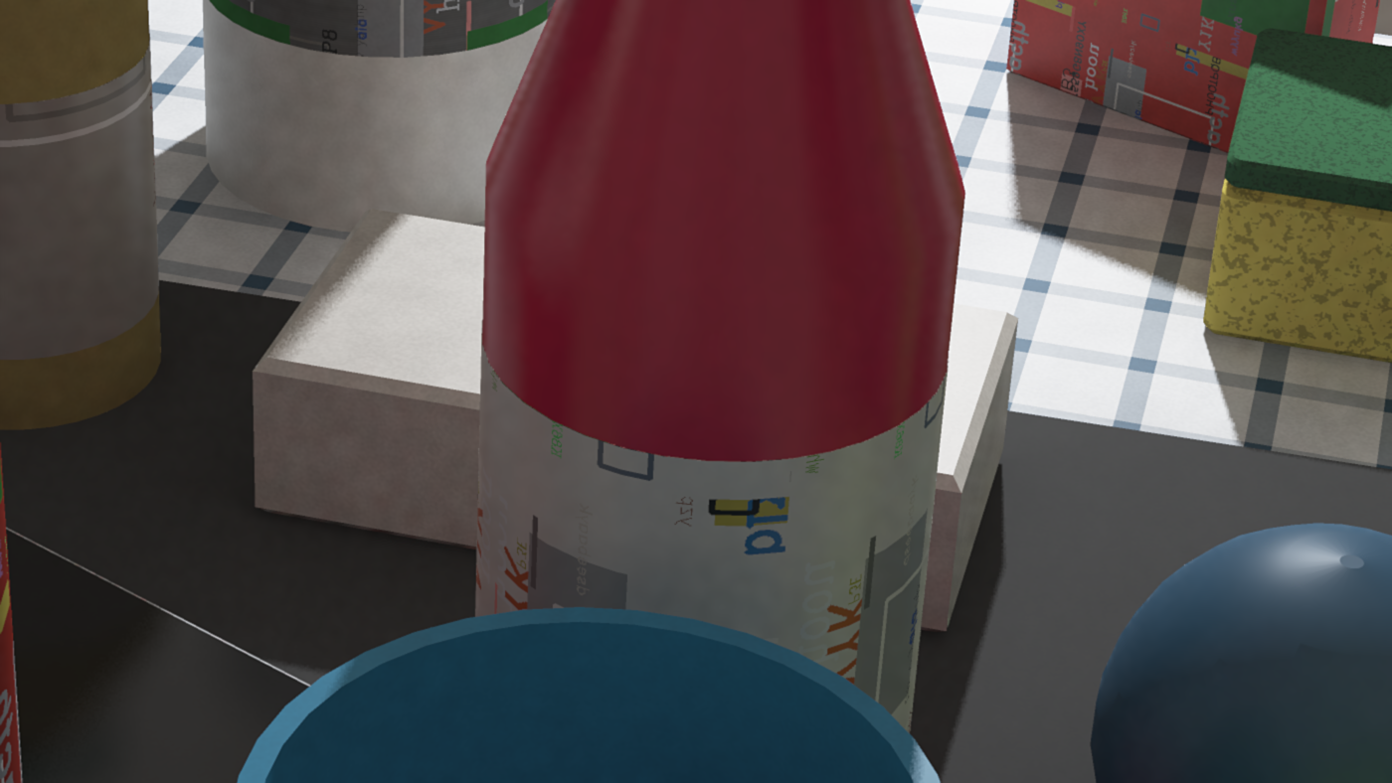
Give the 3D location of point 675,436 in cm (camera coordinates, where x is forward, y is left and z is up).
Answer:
(40.6, 0.2, -0.5)

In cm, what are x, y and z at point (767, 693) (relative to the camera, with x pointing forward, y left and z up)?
(39.5, -0.8, -3.5)

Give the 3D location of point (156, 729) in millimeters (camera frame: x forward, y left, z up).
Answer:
(530, 85, -53)

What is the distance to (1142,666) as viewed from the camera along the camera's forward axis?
487 millimetres

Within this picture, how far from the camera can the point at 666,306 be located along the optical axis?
0.40 m

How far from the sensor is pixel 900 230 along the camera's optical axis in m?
0.40

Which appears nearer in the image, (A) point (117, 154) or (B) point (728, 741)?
(B) point (728, 741)

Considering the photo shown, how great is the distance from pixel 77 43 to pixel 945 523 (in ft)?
0.56

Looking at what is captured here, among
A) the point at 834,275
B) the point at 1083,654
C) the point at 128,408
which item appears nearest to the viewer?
the point at 834,275

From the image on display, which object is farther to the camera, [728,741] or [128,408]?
[128,408]

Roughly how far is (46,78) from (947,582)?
17.8cm

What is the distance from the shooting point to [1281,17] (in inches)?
28.30

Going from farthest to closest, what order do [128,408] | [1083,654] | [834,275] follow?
[128,408] > [1083,654] > [834,275]

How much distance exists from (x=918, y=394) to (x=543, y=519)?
1.94 inches

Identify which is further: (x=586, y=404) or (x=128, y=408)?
(x=128, y=408)

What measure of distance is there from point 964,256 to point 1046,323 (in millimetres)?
30

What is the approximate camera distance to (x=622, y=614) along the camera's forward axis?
39.8 cm

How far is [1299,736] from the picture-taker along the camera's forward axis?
0.47 meters

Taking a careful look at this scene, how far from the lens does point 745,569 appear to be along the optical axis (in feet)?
1.36

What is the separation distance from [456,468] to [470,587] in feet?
0.07

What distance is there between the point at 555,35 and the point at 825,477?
6.3 cm

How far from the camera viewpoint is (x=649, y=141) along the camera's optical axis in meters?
0.39

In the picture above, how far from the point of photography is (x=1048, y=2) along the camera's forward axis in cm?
75.6
